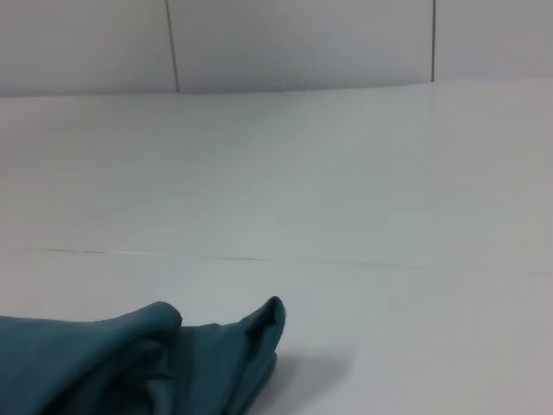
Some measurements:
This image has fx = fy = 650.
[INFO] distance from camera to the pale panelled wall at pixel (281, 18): 0.964 metres
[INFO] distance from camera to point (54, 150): 0.773 metres
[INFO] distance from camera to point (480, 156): 0.609 metres
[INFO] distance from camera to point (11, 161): 0.739 metres
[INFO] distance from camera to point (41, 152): 0.766 metres
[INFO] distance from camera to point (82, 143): 0.797 metres
